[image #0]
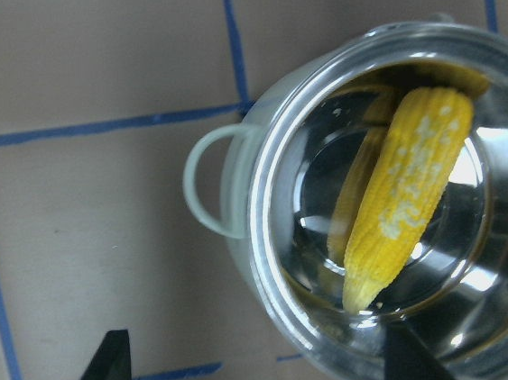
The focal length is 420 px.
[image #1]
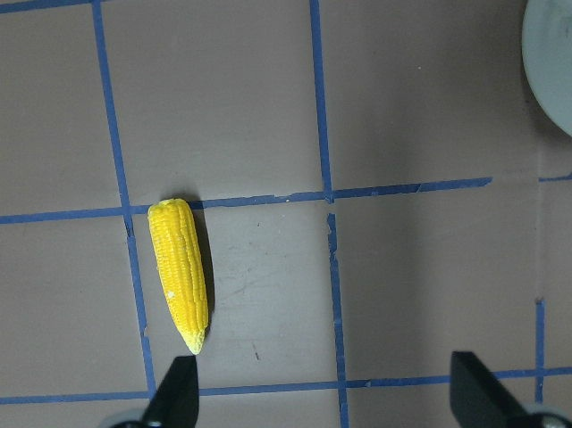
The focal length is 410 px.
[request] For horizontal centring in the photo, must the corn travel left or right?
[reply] right
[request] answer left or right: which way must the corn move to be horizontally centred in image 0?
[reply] left
